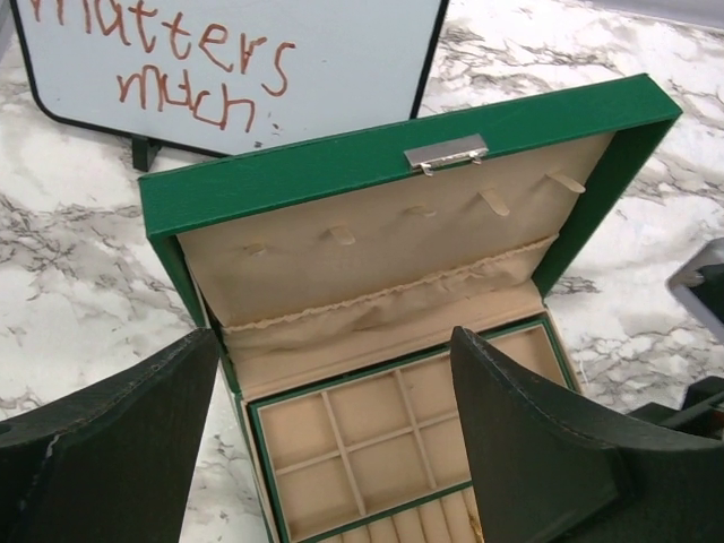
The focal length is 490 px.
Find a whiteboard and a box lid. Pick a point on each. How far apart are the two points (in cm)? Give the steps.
Whiteboard: pixel (213, 76), depth: about 36.0 cm
Box lid: pixel (313, 226), depth: about 22.6 cm
Offset in the image plane: about 15.2 cm
Depth offset = 36.0 - 22.6 = 13.4 cm
Distance = sqrt(offset in the image plane^2 + depth offset^2) = sqrt(15.2^2 + 13.4^2) = 20.3 cm
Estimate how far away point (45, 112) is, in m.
0.39
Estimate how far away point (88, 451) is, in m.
0.08
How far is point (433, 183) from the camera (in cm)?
22.7
